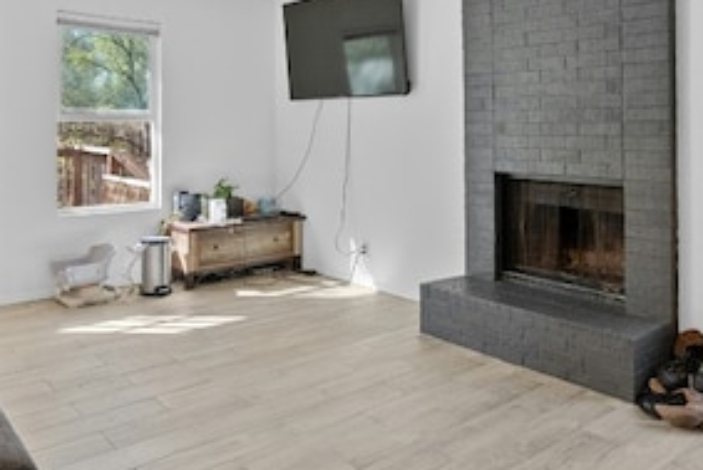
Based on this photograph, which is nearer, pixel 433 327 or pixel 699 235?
pixel 699 235

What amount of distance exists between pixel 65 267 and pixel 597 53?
372 centimetres

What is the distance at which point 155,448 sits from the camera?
2.78m

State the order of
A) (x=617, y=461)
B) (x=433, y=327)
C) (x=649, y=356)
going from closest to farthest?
(x=617, y=461) < (x=649, y=356) < (x=433, y=327)

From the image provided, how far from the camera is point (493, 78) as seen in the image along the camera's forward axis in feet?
13.3

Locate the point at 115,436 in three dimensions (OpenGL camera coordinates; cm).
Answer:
(-91, -76, -290)

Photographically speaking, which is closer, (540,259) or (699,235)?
(699,235)

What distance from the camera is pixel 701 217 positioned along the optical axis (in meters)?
3.25

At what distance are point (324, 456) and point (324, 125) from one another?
10.7ft

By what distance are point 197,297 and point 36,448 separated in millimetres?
2315

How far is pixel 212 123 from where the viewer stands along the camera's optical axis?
561 centimetres

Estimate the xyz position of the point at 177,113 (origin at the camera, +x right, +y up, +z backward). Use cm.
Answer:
(-136, 97, -540)

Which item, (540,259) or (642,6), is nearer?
(642,6)

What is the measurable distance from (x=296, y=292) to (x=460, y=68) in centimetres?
201

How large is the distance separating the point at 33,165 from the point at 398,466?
3.40 meters

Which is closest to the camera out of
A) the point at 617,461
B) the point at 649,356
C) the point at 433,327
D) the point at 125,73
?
the point at 617,461

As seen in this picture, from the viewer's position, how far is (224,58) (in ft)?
18.3

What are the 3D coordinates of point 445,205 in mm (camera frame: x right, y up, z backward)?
(628, 215, -4599)

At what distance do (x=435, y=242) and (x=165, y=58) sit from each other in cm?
251

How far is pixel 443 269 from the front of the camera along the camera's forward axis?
466 centimetres

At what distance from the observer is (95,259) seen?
4.99 metres

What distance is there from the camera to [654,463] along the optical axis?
2619mm

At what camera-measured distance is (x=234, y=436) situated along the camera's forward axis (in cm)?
287
